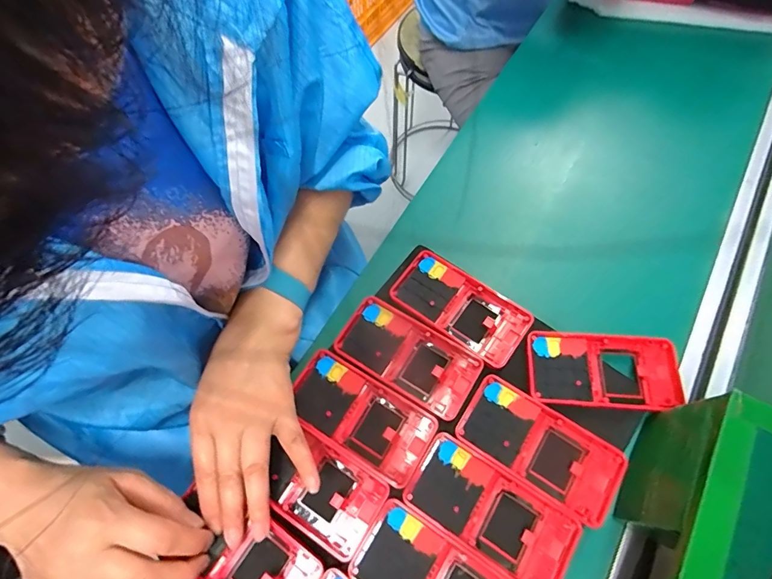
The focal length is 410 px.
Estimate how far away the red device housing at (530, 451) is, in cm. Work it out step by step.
Endpoints: (467, 406), (615, 495)
Real span ≈ 13.9 cm
Apparent span = √((615 - 467)² + (495 - 406)²) = 173 px
Distance from the camera = focal length · real span / apparent span = 410 · 13.9 / 173 = 32.9 cm
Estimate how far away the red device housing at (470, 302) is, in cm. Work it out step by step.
Endpoints: (405, 269), (518, 345)
Real span ≈ 12.7 cm
Apparent span = √((518 - 405)² + (345 - 269)²) = 136 px
Distance from the camera = focal length · real span / apparent span = 410 · 12.7 / 136 = 38.3 cm
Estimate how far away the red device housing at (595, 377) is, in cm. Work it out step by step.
Endpoints: (527, 368), (680, 376)
Real span ≈ 13.1 cm
Apparent span = √((680 - 527)² + (376 - 368)²) = 153 px
Distance from the camera = focal length · real span / apparent span = 410 · 13.1 / 153 = 35.1 cm
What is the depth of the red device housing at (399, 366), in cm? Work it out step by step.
Endpoints: (348, 321), (468, 396)
Real span ≈ 12.5 cm
Apparent span = √((468 - 348)² + (396 - 321)²) = 142 px
Distance from the camera = focal length · real span / apparent span = 410 · 12.5 / 142 = 36.1 cm
